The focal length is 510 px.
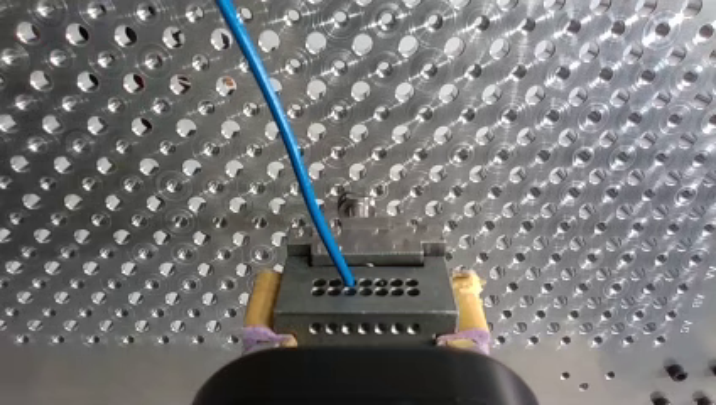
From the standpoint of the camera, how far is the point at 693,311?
30.4 centimetres

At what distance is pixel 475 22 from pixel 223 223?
154mm

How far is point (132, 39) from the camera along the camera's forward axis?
0.216 meters

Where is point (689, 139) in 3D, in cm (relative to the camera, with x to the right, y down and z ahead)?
(16.0, -3.8, 24.8)

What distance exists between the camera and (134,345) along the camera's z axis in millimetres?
299

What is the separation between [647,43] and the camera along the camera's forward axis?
224 millimetres

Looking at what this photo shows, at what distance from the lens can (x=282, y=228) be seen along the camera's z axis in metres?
0.264

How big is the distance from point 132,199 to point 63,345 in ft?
0.368

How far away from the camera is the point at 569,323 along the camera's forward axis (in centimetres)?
30.4

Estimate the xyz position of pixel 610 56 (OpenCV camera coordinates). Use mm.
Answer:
(111, -71, 227)

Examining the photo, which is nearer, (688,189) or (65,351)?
(688,189)

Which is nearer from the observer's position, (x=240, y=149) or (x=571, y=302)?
(x=240, y=149)

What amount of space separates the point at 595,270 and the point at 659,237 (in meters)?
0.037

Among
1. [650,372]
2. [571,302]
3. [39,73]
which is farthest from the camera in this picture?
[650,372]

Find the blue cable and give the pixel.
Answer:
(284, 127)

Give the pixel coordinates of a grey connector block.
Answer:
(363,299)

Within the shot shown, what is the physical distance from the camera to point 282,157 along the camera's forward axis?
0.244 m

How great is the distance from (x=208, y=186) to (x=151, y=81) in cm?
5.4

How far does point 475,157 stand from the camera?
24.8cm
